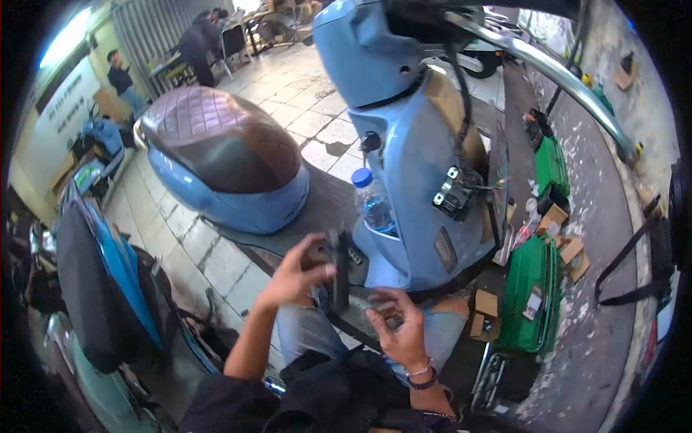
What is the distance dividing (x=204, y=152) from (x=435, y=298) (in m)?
0.794

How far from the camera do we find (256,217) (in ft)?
2.269

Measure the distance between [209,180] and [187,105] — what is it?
323mm

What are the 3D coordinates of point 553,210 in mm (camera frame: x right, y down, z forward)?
(1350, -28, 983)

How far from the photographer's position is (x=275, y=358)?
0.843 m

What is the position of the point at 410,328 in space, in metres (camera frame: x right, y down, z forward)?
(0.096, 0.175, 0.298)

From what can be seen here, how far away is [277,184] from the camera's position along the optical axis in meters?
0.636

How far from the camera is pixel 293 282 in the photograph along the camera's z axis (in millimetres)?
333

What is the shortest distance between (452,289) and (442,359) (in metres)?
0.568

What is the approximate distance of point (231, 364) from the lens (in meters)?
0.320

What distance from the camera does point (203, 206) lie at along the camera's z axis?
661 mm

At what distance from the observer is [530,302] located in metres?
0.682

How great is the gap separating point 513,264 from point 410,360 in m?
0.979

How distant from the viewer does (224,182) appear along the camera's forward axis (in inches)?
23.02

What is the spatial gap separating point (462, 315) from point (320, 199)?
0.664 metres

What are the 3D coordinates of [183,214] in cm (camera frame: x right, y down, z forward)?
(-126.1, 0.1, 136.8)

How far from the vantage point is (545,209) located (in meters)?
1.029
